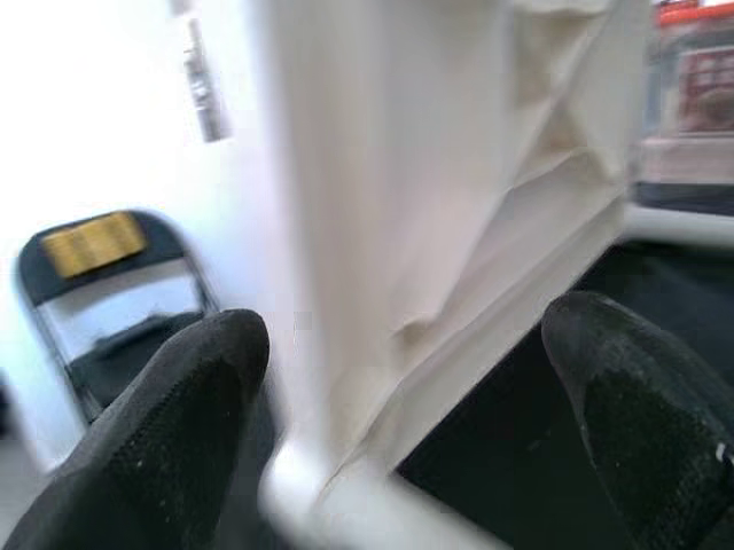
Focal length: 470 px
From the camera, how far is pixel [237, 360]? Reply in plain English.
That's 3.3 inches.
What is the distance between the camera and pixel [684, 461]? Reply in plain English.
Roughly 2.4 inches from the viewpoint.
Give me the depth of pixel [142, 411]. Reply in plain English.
It's roughly 2.5 inches from the lens.
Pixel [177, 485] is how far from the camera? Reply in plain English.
Depth: 2.6 inches.
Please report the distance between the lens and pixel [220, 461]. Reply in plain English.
The camera is 3.0 inches from pixel [220, 461].
